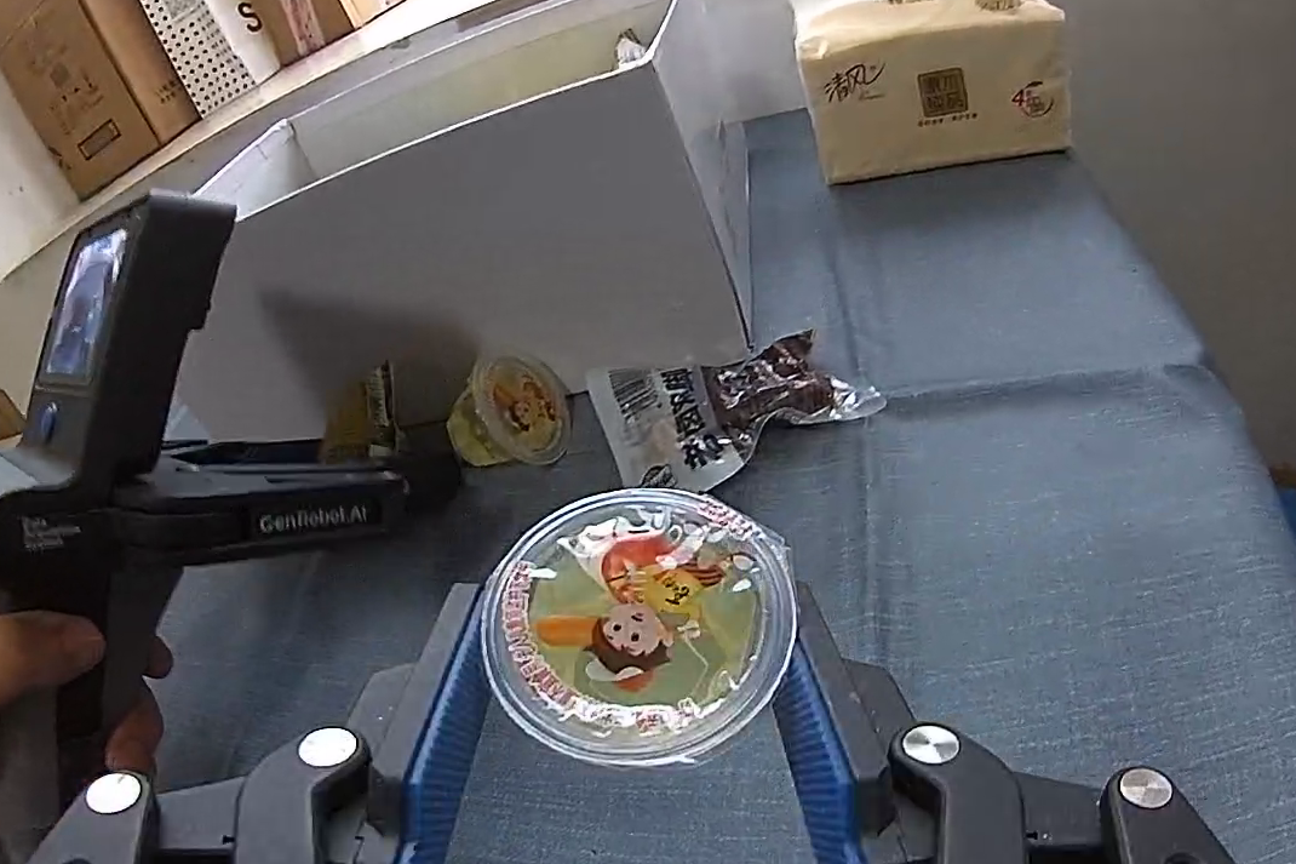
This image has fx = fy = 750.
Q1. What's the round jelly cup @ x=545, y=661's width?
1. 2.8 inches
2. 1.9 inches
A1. 2. 1.9 inches

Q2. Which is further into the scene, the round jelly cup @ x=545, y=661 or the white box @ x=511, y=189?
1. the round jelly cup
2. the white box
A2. 2. the white box

